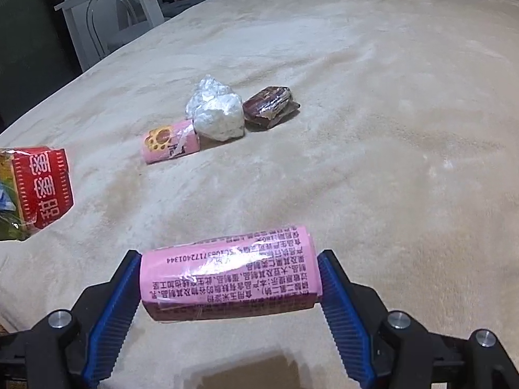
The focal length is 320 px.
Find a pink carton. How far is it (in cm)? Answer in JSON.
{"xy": [256, 273], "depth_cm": 10.4}
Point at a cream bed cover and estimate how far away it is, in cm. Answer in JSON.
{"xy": [465, 153], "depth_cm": 24.2}
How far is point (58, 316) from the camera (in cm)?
7.3
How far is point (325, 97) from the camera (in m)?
0.36
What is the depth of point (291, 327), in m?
0.19
